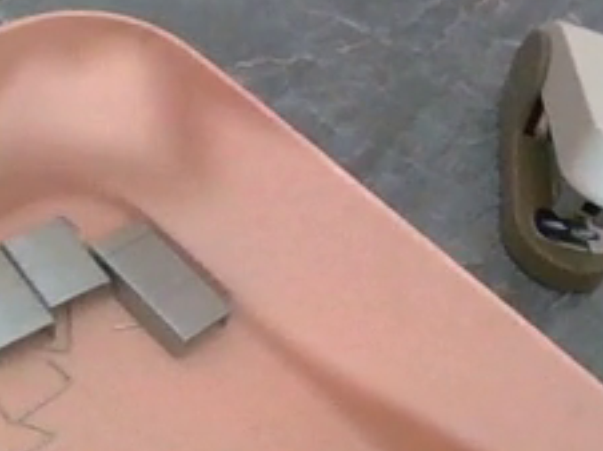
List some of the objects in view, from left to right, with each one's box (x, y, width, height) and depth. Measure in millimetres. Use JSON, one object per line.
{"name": "silver staple block", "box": [3, 216, 104, 94], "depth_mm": 191}
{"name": "silver staple block", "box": [93, 219, 136, 136], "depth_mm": 194}

